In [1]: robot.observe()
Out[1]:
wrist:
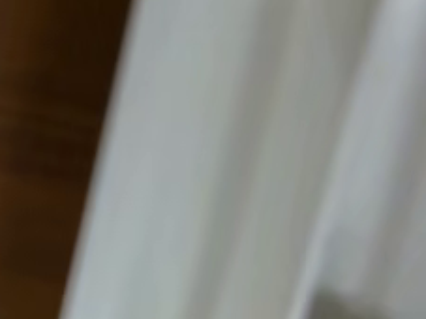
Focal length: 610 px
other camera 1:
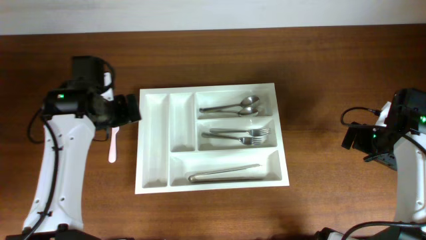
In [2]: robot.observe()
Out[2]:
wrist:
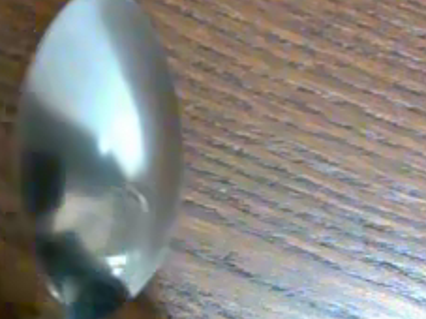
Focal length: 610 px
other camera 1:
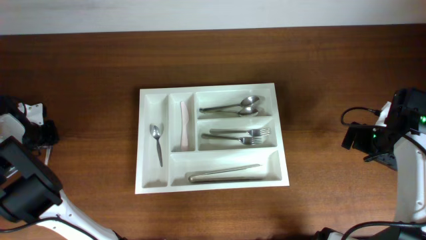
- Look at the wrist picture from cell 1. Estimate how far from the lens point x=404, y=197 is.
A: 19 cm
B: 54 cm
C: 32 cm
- C: 32 cm
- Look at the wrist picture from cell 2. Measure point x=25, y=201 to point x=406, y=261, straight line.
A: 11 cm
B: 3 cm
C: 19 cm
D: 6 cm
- D: 6 cm
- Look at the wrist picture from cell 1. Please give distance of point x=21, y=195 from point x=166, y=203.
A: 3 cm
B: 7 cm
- B: 7 cm
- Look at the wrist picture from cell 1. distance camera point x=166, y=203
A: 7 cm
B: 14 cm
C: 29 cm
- C: 29 cm
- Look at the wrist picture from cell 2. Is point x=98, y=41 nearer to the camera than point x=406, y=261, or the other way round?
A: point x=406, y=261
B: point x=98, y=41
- B: point x=98, y=41
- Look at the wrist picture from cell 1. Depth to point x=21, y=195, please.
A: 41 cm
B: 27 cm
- B: 27 cm
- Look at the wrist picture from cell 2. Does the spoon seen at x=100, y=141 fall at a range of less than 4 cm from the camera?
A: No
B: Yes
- A: No
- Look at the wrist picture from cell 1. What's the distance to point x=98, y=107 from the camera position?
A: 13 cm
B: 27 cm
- B: 27 cm
